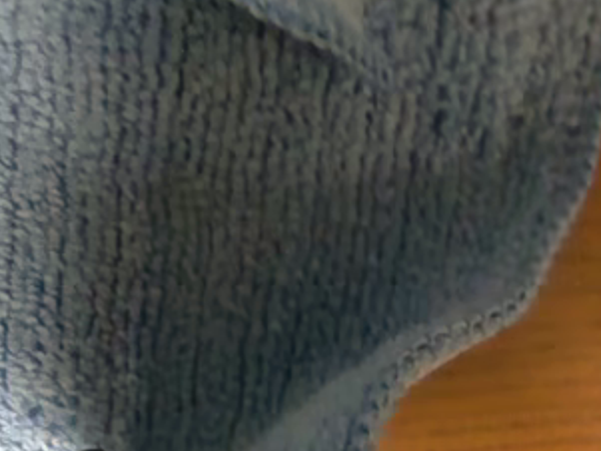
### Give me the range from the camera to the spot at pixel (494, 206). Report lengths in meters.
0.107 meters

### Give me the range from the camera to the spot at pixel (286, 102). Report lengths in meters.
0.097 meters

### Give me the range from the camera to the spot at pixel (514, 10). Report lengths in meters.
0.100 meters

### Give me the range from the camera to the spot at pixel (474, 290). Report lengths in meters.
0.109 meters

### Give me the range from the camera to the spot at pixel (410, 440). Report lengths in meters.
0.115 meters

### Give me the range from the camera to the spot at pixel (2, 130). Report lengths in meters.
0.090 meters

